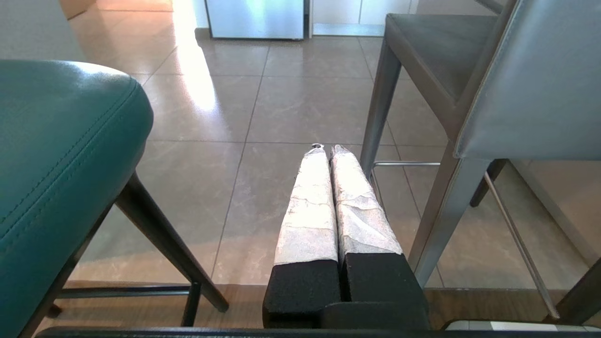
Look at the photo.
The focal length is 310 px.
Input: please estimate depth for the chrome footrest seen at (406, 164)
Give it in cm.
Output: 92.7 cm or so.
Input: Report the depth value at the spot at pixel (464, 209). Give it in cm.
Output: It's roughly 40.4 cm from the lens.
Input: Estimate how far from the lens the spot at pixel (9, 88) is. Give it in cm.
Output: I'd estimate 26.8 cm.
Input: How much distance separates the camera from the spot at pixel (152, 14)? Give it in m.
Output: About 2.453 m.
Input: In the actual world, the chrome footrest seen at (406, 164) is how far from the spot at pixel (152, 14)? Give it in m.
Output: Around 2.520 m, point to point.
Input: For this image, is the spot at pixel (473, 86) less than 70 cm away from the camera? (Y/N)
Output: Y
